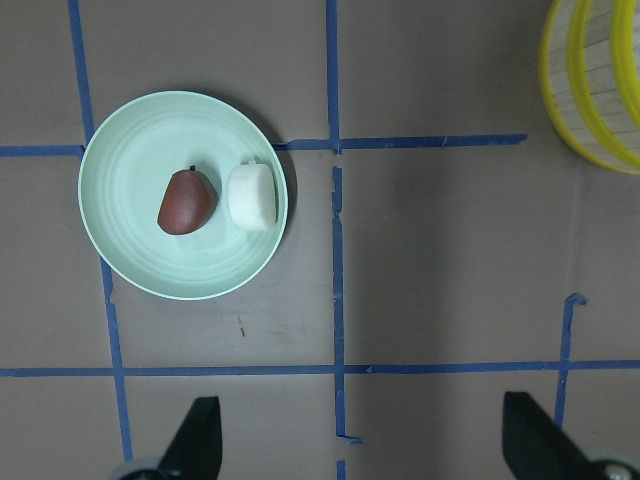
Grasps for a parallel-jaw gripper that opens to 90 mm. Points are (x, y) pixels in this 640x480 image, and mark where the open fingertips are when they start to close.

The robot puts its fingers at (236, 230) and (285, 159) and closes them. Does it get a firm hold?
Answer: No

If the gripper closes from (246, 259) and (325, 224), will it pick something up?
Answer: No

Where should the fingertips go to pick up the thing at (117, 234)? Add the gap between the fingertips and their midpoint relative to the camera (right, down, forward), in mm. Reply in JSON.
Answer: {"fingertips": [[223, 207], [293, 169]], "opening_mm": 79, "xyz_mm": [-63, -52, 451]}

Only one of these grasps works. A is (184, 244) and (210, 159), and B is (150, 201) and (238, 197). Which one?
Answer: A

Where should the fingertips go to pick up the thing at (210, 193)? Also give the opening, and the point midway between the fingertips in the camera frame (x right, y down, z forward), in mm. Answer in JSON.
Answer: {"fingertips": [[162, 190], [224, 213]], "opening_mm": 64, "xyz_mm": [-127, -39, 455]}

